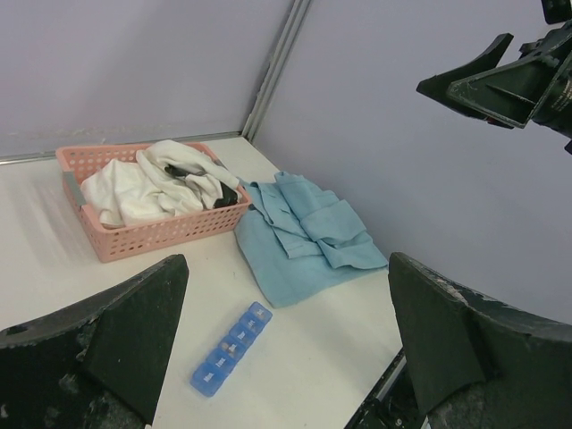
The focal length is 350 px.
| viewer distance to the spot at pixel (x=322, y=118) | 36.7 inches |
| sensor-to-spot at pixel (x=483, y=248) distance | 30.0 inches |
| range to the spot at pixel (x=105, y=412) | 3.3 inches |
